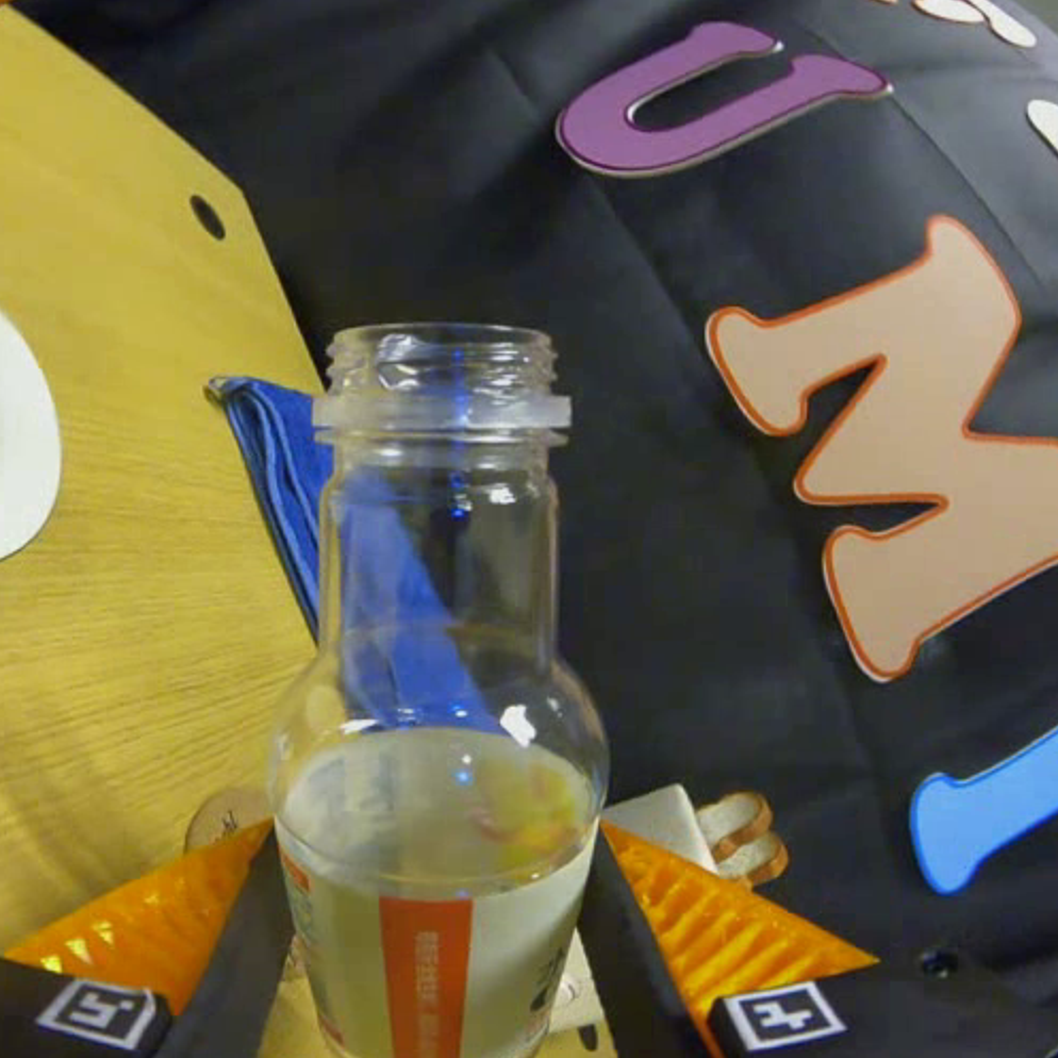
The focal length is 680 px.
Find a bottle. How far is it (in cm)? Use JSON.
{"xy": [441, 748], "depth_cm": 9.0}
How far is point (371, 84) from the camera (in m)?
0.59
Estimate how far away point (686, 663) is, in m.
0.50
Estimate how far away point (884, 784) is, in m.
0.45
